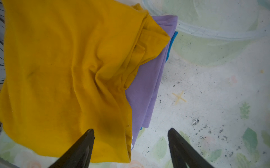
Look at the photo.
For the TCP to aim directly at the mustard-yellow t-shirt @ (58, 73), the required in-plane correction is 0.088 meters to the left and 0.043 meters up.
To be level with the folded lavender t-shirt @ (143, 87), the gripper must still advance 0.072 meters.
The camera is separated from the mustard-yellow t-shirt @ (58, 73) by 0.117 meters.
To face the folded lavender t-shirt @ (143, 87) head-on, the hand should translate 0.020 meters to the right and 0.010 meters up.
